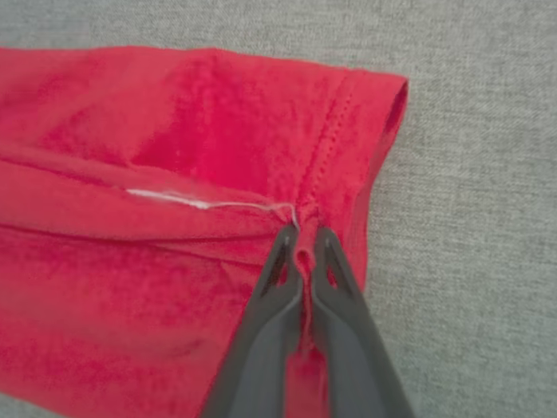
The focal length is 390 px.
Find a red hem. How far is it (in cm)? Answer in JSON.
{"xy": [368, 132], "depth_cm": 11.5}
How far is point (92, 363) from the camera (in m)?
0.131
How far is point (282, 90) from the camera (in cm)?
12.4
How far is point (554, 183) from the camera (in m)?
0.115
